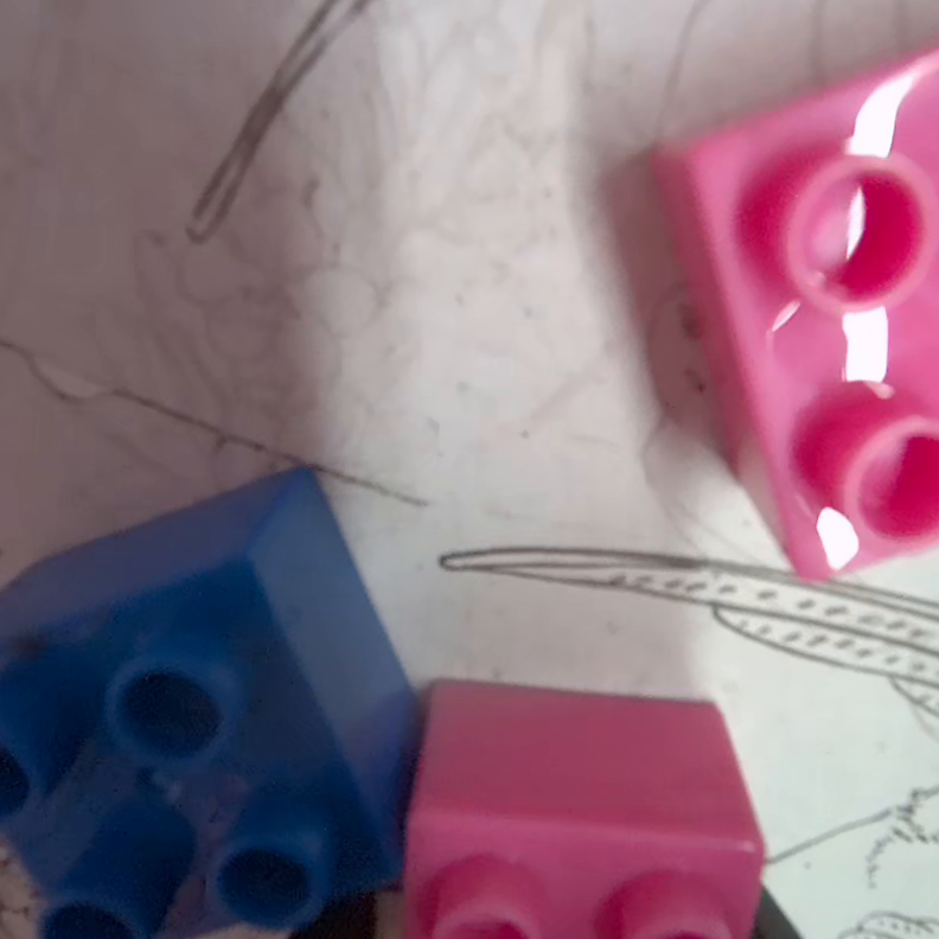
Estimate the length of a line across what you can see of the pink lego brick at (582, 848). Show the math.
Actual size ≈ 3.2 cm
Opposite edges: (408, 833), (761, 865)
Size in pixels = √((761 - 408)² + (865 - 833)²) = 354 px
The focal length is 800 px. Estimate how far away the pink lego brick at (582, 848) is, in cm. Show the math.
Distance = focal length · actual size / size in pixels = 800 · 3.2 / 354 = 7.2 cm
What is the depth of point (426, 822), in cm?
7.0
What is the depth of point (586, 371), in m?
0.075
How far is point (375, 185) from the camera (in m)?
0.070
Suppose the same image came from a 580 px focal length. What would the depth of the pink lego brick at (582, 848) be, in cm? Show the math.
Distance = focal length · actual size / size in pixels = 580 · 3.2 / 354 = 5.2 cm
